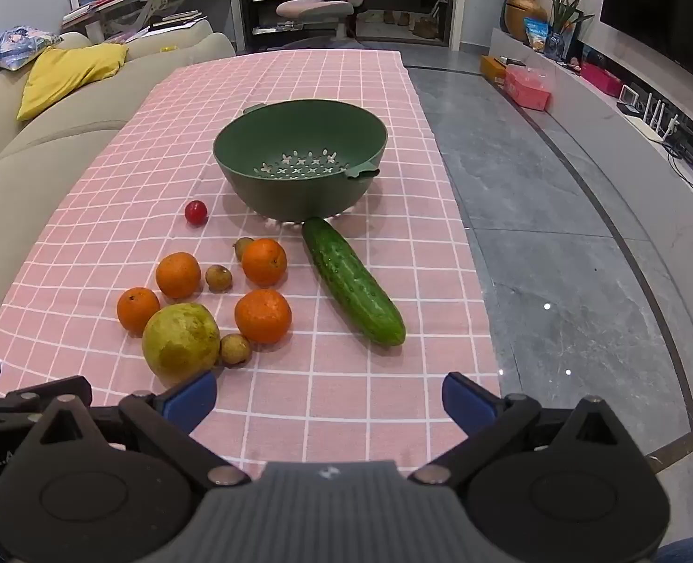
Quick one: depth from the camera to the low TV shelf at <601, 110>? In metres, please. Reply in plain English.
Seen from the camera, the low TV shelf at <601, 110> lies at a depth of 1.164 metres.
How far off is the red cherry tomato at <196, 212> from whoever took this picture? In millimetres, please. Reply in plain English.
The distance between the lens and the red cherry tomato at <196, 212> is 375 millimetres.
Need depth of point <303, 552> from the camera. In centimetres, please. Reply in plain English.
From where the picture was taken, point <303, 552> is about 3.7 centimetres away.
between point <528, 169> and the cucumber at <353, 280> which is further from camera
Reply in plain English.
Out of point <528, 169> and the cucumber at <353, 280>, the one further from the camera is point <528, 169>.
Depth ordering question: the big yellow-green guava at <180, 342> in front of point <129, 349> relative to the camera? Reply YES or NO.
YES
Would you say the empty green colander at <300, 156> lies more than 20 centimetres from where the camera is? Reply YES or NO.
YES
